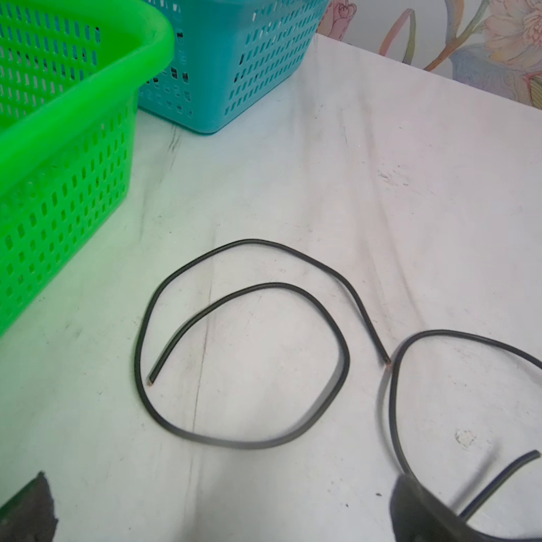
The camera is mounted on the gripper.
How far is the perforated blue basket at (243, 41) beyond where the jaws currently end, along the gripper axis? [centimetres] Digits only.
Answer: 23
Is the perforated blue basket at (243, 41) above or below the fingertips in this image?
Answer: above
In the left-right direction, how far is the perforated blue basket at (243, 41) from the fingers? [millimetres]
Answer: right by 14
